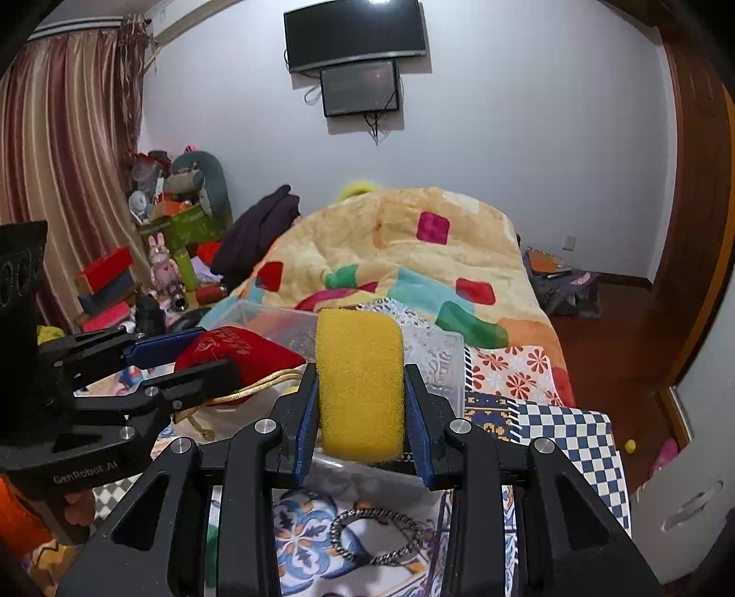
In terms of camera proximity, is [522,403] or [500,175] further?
[500,175]

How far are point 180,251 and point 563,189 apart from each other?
1.980 metres

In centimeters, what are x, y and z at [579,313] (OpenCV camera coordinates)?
(115.7, 4.8, 116.4)

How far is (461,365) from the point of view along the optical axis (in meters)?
0.229

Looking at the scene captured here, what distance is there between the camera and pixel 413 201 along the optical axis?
755 millimetres

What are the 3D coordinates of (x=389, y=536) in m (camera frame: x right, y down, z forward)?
(0.023, 0.173, 0.160)

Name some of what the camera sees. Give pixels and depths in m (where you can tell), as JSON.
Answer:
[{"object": "dark chain ring", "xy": [377, 535]}, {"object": "patterned cloth", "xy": [528, 404], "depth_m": 0.258}, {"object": "pouch", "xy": [234, 352], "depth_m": 0.141}, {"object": "heaped colourful blanket", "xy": [391, 248], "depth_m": 0.700}, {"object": "yellow sponge", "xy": [361, 381], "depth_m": 0.110}]

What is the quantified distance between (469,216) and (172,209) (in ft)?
5.176

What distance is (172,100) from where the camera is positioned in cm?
129.8

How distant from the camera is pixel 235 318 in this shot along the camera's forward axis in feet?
1.013

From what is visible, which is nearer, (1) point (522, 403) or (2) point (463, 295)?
(1) point (522, 403)

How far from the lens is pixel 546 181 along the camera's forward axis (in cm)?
122.4

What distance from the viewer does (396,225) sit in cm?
73.5

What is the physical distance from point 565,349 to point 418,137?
1.278 meters

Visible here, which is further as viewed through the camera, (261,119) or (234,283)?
(261,119)

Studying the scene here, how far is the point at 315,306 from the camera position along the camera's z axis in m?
0.496

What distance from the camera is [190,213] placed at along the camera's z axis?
1439 mm

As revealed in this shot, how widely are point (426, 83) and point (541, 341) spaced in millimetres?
1375
